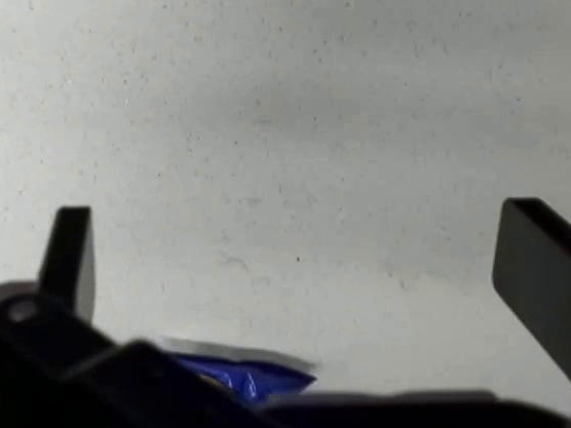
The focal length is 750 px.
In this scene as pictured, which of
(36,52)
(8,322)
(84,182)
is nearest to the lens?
(8,322)

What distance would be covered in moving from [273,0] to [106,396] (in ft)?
1.61

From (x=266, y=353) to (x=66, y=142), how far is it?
0.27m

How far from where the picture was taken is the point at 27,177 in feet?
1.97

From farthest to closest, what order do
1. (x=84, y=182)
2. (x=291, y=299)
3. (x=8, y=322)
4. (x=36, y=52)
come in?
(x=291, y=299) > (x=84, y=182) > (x=36, y=52) > (x=8, y=322)

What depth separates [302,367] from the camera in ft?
2.34

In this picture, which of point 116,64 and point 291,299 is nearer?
point 116,64

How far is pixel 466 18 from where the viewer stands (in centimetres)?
56.4

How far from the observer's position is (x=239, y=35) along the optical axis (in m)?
0.56

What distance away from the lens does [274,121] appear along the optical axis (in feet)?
1.94

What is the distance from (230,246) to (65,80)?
199 mm

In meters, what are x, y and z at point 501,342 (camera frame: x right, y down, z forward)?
(0.184, 0.110, 0.713)

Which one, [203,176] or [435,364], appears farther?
[435,364]

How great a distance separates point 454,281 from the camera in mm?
677

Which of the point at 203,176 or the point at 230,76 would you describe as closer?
the point at 230,76

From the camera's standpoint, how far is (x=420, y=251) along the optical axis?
0.66 metres

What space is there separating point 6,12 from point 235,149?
20.8 centimetres

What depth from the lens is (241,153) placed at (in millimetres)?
603

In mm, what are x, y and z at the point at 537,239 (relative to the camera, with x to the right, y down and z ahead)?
(46, 4, 151)

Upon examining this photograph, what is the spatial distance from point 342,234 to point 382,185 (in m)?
0.06

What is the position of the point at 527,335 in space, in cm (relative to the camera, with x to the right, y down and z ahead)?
(20.5, 10.3, 71.0)

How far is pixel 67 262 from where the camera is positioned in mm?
129

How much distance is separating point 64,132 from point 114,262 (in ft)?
0.42
